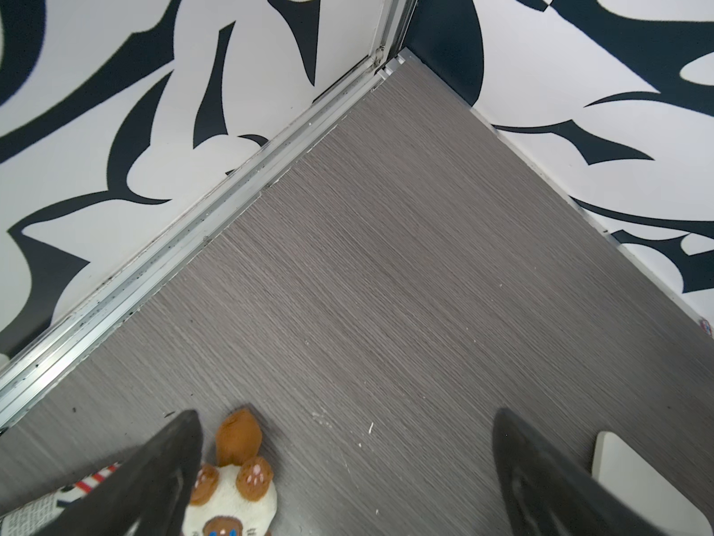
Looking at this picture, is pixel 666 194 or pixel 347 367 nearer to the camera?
pixel 347 367

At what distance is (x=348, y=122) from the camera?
38.4 cm

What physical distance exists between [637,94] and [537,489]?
409 millimetres

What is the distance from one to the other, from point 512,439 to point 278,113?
0.400m

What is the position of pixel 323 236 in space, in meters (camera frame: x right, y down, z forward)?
(-0.038, -0.034, 0.340)

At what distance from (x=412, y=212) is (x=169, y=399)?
1.036ft

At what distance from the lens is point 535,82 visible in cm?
36.8

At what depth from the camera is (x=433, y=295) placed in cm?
35.2

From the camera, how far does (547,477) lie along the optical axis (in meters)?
0.075

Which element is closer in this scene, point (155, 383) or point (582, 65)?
point (155, 383)

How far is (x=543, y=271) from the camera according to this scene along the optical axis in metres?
0.392

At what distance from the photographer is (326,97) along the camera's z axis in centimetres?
41.0

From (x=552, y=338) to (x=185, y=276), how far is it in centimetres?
41.9

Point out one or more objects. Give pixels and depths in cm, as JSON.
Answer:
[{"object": "brown-and-white plush toy", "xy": [234, 488], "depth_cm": 23.9}]

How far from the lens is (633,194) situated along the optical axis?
398 mm

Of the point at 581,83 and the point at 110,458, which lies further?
the point at 581,83

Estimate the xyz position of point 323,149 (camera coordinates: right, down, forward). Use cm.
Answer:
(-4.2, -13.8, 36.6)

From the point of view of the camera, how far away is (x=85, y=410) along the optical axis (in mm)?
256
